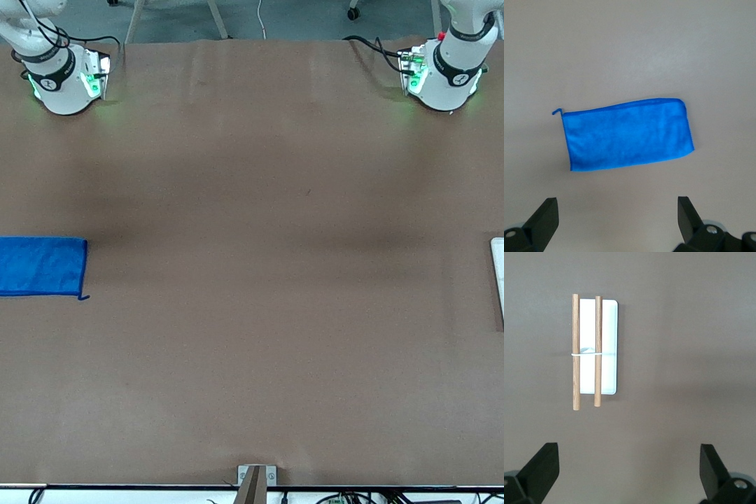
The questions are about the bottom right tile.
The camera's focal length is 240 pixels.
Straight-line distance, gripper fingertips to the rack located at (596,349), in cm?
38.2
